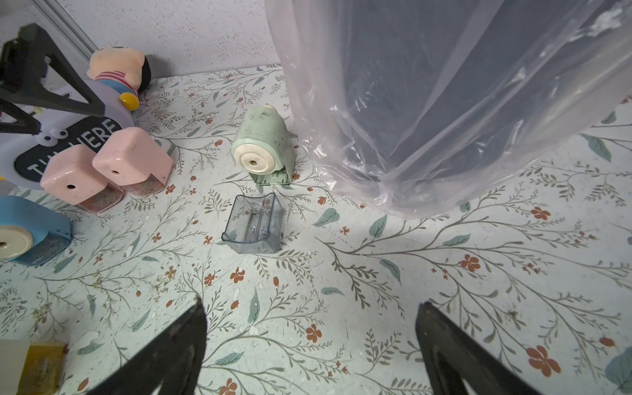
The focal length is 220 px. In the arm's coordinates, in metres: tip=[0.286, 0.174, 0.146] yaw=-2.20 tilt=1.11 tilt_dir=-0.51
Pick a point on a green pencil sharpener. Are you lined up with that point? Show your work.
Green pencil sharpener: pixel (263, 150)
Spot straight below the gripper: (349, 345)
Error right in the image ≈ -0.071 m
Error up in the image ≈ 0.166 m
Image right, in the arm's axes = (cos(yaw), sin(yaw)) = (cos(-2.20), sin(-2.20)) = (-0.589, -0.808)
Image up, in the arm's axes = (-sin(yaw), cos(yaw)) = (0.808, -0.589)
Move = error right × image right + error up × image up = -0.071 × (-0.589, -0.808) + 0.166 × (0.808, -0.589) = (0.176, -0.040) m
Target = tip + move = (0.286, 0.174) + (0.176, -0.040) = (0.462, 0.134) m
Length of the move = √(0.176² + (-0.040)²) = 0.180 m
Lined up (within 0.02 m)? 0.180 ≥ 0.02, so no
